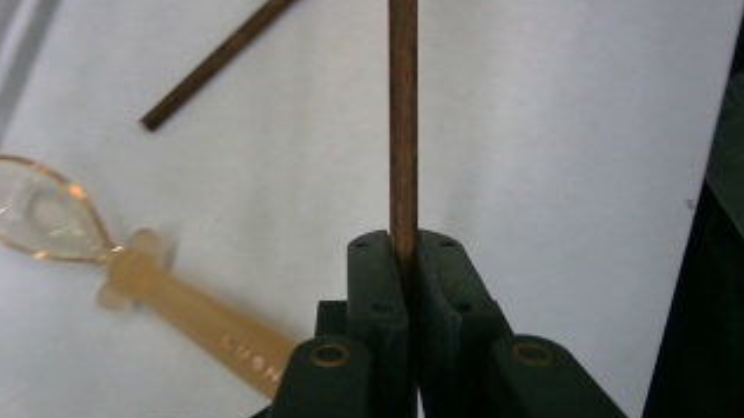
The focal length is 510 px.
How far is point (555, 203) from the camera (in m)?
0.162
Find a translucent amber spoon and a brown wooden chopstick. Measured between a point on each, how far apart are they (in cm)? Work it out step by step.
Translucent amber spoon: at (22, 203), depth ≈ 16.6 cm
Brown wooden chopstick: at (181, 90), depth ≈ 16.9 cm
Offset in the image plane ≈ 6.4 cm
Depth offset = 16.9 − 16.6 = 0.3 cm
Total distance = √(offset in the image plane² + depth offset²) = √(6.4² + 0.3²) = 6.4 cm
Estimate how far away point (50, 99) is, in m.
0.171
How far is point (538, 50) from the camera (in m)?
0.169
